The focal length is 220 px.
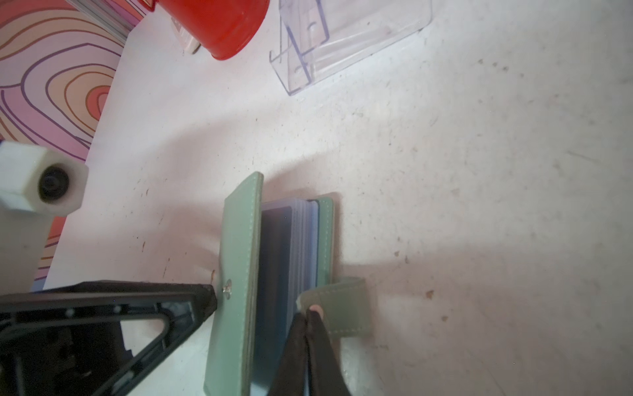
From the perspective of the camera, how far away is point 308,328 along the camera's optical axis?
8.1 cm

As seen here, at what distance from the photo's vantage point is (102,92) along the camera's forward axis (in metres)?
0.520

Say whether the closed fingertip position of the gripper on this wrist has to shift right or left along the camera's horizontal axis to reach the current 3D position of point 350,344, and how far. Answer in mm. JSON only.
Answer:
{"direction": "right", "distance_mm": 24}

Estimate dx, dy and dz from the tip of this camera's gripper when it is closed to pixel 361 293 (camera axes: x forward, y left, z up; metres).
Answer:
(0.012, -0.029, 0.007)

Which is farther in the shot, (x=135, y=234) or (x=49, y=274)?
(x=49, y=274)

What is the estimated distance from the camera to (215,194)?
0.194 m

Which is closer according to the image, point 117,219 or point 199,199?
point 199,199

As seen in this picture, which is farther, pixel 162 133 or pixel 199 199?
pixel 162 133

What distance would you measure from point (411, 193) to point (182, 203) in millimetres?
205

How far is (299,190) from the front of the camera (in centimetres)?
14.7

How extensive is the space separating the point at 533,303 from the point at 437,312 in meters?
0.031

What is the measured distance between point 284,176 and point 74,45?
0.661 m

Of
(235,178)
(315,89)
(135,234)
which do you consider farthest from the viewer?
(135,234)

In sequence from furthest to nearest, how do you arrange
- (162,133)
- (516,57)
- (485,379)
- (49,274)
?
(49,274), (162,133), (516,57), (485,379)

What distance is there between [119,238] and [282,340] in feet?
0.898

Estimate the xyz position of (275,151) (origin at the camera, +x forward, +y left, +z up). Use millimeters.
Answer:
(168, 22, 33)

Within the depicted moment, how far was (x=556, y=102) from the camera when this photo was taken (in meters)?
0.091

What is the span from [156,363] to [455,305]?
13.1 centimetres

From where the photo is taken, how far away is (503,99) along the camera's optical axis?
0.329ft

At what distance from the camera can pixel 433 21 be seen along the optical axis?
0.128 m

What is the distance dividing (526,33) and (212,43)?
0.248 m

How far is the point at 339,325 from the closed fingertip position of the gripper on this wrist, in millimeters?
17

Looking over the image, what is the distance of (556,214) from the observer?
83 millimetres

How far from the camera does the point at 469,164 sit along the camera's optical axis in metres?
0.101

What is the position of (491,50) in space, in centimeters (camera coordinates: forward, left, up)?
(10.8, -9.2, 6.7)

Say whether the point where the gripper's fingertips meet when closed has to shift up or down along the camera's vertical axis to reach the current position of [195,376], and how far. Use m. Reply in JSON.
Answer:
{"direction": "down", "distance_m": 0.067}

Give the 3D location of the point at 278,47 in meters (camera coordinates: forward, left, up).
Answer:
(0.202, 0.023, 0.129)
